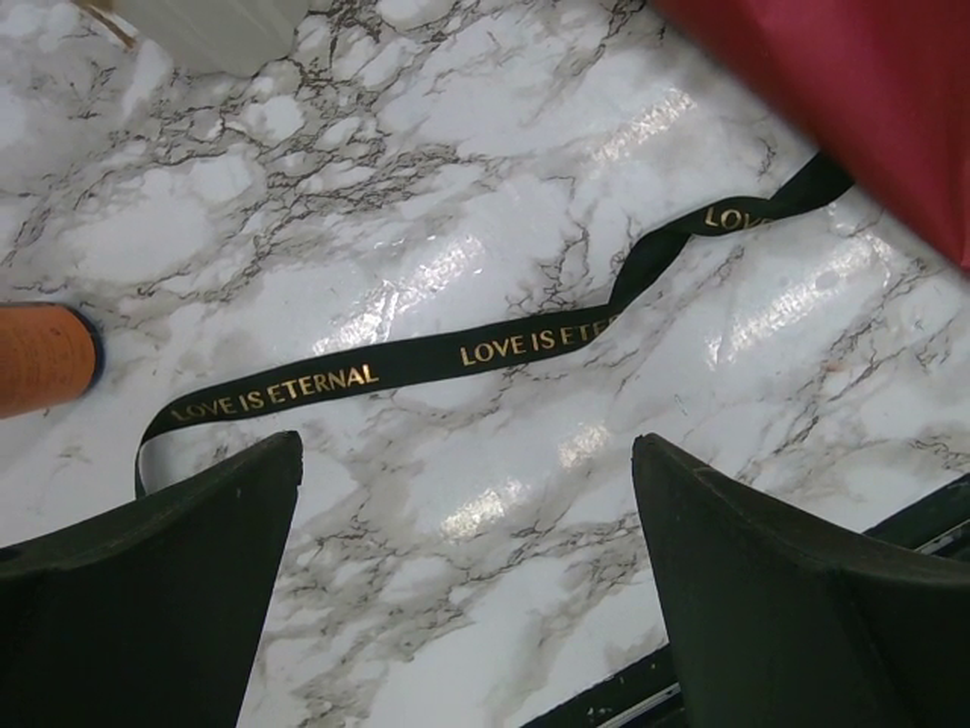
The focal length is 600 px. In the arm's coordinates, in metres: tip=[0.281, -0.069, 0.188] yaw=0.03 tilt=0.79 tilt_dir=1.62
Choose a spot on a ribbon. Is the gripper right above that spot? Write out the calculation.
Ribbon: at (455, 354)
Going straight down, the gripper lands at: (486, 378)
Error right in the image ~ -0.017 m
Error up in the image ~ 0.014 m
Image right, in the arm's axes = (cos(yaw), sin(yaw)) = (cos(0.03), sin(0.03)) = (1.000, 0.030)
Image up, in the arm's axes = (-sin(yaw), cos(yaw)) = (-0.030, 1.000)
Move = error right * image right + error up * image up = -0.017 * (1.000, 0.030) + 0.014 * (-0.030, 1.000) = (-0.017, 0.013) m
New position = tip + move = (0.281, -0.069) + (-0.017, 0.013) = (0.264, -0.056) m
Distance to move = sqrt((-0.017)**2 + 0.013**2) = 0.021 m
Lined up (within 0.02 m)? 0.021 >= 0.02, so no
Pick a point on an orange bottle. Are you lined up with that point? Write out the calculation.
Orange bottle: at (38, 355)
Going straight down, the gripper lands at: (486, 378)
Error right in the image ~ -0.209 m
Error up in the image ~ 0.017 m
Image right, in the arm's axes = (cos(yaw), sin(yaw)) = (cos(0.03), sin(0.03)) = (1.000, 0.030)
Image up, in the arm's axes = (-sin(yaw), cos(yaw)) = (-0.030, 1.000)
Move = error right * image right + error up * image up = -0.209 * (1.000, 0.030) + 0.017 * (-0.030, 1.000) = (-0.210, 0.011) m
New position = tip + move = (0.281, -0.069) + (-0.210, 0.011) = (0.071, -0.058) m
Distance to move = sqrt((-0.210)**2 + 0.011**2) = 0.210 m
Lined up (within 0.02 m)? 0.210 >= 0.02, so no
